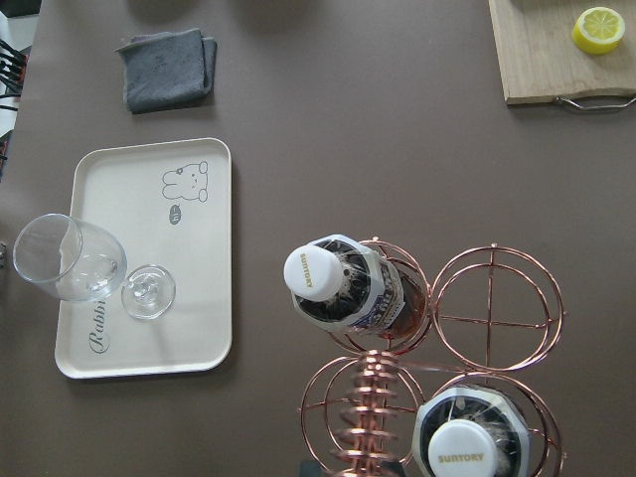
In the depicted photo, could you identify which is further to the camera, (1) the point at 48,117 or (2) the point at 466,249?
(1) the point at 48,117

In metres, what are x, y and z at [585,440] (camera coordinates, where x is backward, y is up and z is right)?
(-0.487, -0.212, 0.283)

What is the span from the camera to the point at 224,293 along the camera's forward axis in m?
0.57

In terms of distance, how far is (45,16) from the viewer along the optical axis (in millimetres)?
749

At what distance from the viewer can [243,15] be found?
2.319 ft

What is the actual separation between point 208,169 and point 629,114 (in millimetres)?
556

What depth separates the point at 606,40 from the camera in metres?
0.59

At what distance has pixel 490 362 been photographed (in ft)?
1.71

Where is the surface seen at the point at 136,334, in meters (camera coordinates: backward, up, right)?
(-0.571, -0.115, -0.225)

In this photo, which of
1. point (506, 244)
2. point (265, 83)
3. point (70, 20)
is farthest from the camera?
point (70, 20)

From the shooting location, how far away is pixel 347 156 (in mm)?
617

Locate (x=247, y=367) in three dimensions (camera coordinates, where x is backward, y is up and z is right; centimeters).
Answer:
(-54.8, -14.9, -8.3)

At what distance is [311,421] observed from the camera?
52.2 centimetres

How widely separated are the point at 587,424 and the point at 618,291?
154mm

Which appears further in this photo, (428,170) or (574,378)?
(428,170)

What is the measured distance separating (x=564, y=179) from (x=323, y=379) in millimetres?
386

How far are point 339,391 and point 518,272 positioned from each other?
25.0cm

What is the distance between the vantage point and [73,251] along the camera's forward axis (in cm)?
41.7

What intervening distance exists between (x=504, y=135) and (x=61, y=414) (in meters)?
0.65

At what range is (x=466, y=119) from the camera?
61.4 centimetres

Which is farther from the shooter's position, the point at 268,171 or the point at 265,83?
the point at 265,83

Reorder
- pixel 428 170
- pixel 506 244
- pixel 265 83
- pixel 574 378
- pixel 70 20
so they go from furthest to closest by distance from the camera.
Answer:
pixel 70 20 > pixel 265 83 > pixel 428 170 > pixel 506 244 > pixel 574 378

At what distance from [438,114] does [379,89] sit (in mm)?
90
